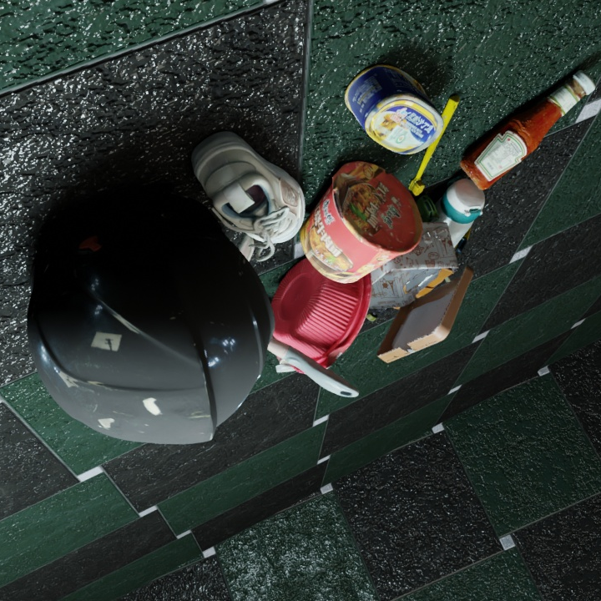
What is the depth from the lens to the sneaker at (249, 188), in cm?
88.1
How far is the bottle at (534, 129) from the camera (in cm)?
107.7
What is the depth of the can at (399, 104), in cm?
87.7
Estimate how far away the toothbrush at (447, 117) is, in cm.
103.3
